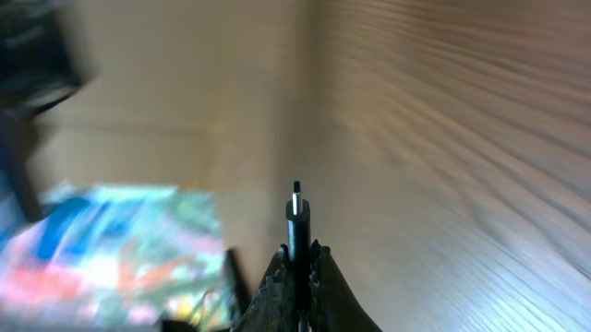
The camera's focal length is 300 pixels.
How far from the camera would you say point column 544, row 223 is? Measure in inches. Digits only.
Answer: 5.8
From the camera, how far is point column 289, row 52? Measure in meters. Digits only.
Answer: 0.418
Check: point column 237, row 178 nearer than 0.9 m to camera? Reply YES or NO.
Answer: YES
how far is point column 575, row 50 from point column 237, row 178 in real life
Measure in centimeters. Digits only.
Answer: 57.4
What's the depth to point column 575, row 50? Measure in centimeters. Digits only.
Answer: 13.7
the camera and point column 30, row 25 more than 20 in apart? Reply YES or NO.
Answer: NO
